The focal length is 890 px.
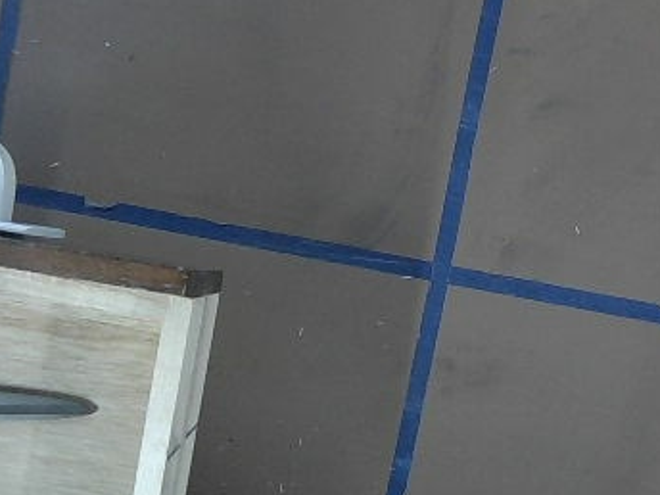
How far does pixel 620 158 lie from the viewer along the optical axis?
458 millimetres

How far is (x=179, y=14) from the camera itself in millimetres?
463

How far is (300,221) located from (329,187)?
0.023 meters

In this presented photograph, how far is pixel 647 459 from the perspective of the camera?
466 mm

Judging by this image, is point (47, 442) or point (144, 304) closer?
point (144, 304)

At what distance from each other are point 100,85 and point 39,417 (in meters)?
0.191

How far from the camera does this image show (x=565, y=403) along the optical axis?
466mm

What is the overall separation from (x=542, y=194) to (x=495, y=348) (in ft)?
0.275

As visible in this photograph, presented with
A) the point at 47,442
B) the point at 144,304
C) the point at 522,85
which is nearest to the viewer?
the point at 144,304

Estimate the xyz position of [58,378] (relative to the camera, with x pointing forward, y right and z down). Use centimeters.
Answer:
(35.1, -10.7, 5.2)

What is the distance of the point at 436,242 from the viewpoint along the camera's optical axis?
0.464 m

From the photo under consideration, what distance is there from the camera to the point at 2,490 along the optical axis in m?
0.351

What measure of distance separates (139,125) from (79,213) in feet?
0.184

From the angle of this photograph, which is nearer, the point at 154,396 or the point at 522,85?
the point at 154,396

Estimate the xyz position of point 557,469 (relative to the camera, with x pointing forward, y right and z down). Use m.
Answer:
(0.469, 0.121, 0.118)

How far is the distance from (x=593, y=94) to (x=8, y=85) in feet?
0.993

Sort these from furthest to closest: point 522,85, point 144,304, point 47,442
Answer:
point 522,85 → point 47,442 → point 144,304

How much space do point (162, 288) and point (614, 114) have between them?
0.907 ft

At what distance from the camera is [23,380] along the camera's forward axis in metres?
0.352

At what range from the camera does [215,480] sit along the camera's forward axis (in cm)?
47.6

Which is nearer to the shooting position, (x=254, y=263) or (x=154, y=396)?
(x=154, y=396)

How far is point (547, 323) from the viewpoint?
1.523ft

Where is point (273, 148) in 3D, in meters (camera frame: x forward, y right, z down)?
(0.465, -0.029, -0.051)
